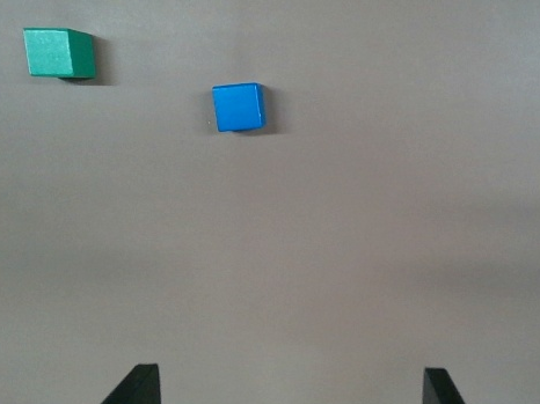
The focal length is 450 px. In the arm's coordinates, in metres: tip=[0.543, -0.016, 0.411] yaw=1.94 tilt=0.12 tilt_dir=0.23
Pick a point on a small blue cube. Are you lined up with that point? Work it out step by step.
Small blue cube: pixel (239, 102)
Going straight down, the gripper lands at: (319, 187)
Error right in the image ~ -0.086 m
Error up in the image ~ 0.105 m
Image right, in the arm's axes = (cos(yaw), sin(yaw)) = (cos(1.94), sin(1.94)) = (-0.361, 0.933)
Image up, in the arm's axes = (-sin(yaw), cos(yaw)) = (-0.933, -0.361)
Move = error right * image right + error up * image up = -0.086 * (-0.361, 0.933) + 0.105 * (-0.933, -0.361) = (-0.067, -0.118) m
Target = tip + move = (0.543, -0.016) + (-0.067, -0.118) = (0.476, -0.134) m
Distance to move = sqrt((-0.067)**2 + (-0.118)**2) = 0.136 m
Lined up (within 0.02 m)? 0.136 >= 0.02, so no
